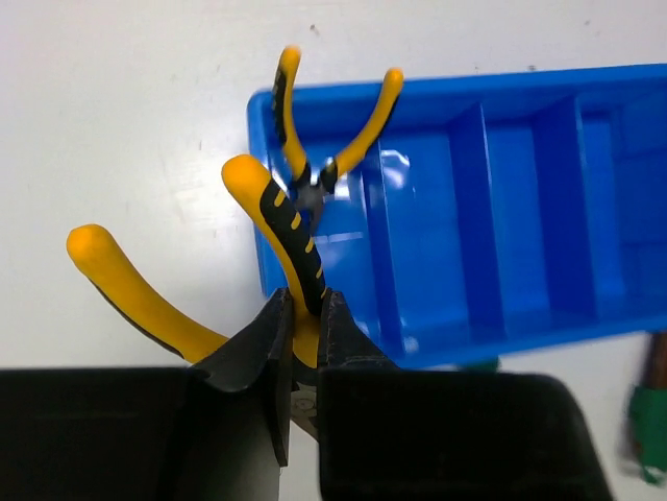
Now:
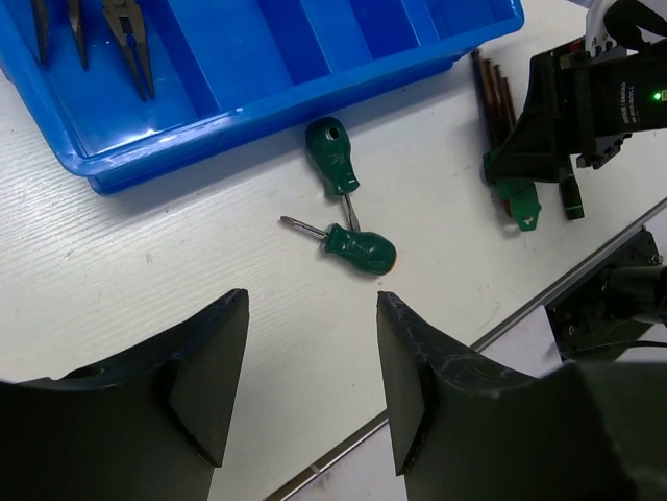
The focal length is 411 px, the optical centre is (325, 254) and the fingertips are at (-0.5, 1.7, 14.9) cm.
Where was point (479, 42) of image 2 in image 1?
[662, 327]
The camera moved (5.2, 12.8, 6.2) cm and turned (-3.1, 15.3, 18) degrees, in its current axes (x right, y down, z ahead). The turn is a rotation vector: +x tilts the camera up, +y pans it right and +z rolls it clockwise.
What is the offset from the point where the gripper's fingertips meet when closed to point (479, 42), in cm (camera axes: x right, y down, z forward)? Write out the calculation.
Match in image 1: (662, 327)
Lens distortion: small
With the camera's turn undone = (662, 327) rotated by (3.1, -15.3, -18) degrees = (511, 220)
Disparity in y = 220 − 42 = 178 px
Pixels from centre = 220 − 254 = -34 px
Depth = (focal length × move down − pixels from centre × move ahead) / disparity = (411 × 12.8 − (-34) × 6.2) / 178 = (5260.8 − (-210.8)) / 178 = 5471.6 / 178 = 30.7 cm
Right of the camera ≈ 11.7 cm
Down from the camera ≈ -16.0 cm
From the fingertips = (right, down, depth) − fingertips = (11.7, -16.0, 30.7) − (-0.5, 1.7, 14.9) = (12.2, -17.7, 15.8) cm
Would closing now pinch that exact spot? no
